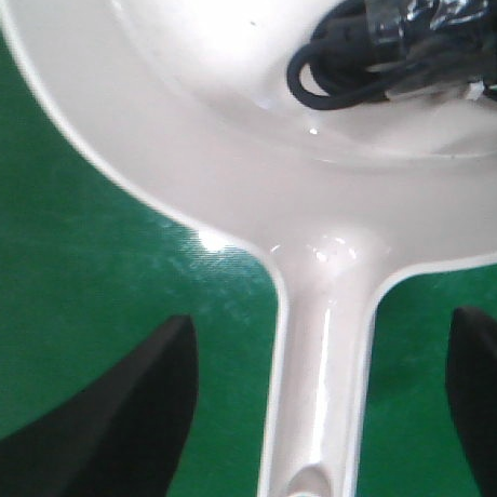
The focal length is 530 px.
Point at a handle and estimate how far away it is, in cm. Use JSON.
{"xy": [331, 274], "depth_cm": 16.4}
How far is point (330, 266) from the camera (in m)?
0.165
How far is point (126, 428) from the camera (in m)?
0.079
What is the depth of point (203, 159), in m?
0.179
